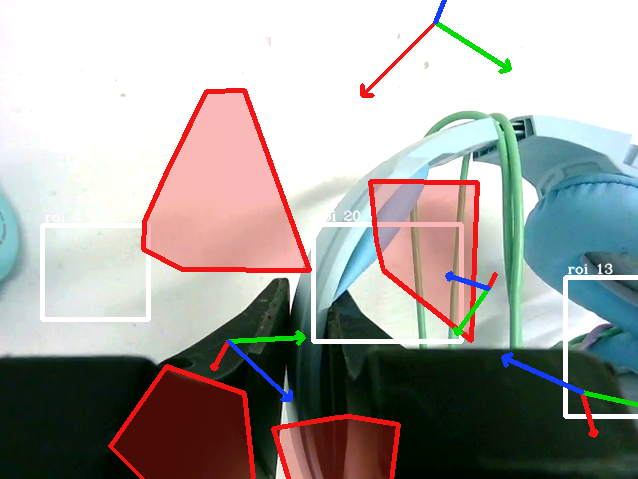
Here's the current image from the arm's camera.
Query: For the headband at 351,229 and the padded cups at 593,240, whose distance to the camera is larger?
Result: padded cups
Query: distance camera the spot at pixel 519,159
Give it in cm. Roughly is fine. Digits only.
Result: 14
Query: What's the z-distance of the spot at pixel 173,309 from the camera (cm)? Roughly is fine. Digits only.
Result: 26
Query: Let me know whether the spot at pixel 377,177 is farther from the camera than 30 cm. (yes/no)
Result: no
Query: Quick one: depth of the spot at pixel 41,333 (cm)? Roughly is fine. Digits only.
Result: 25
